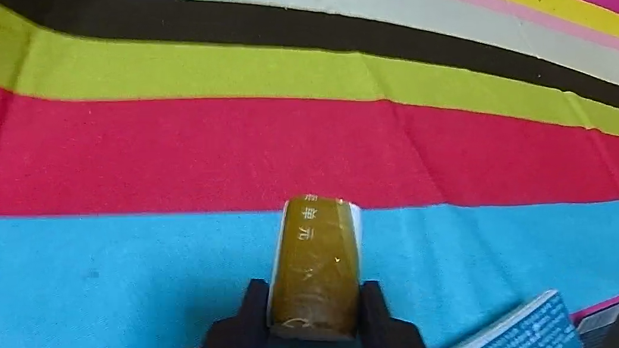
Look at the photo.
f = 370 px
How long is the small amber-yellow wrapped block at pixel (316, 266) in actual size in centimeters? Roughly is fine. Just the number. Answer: 5
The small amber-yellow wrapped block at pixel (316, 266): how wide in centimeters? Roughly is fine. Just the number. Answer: 3
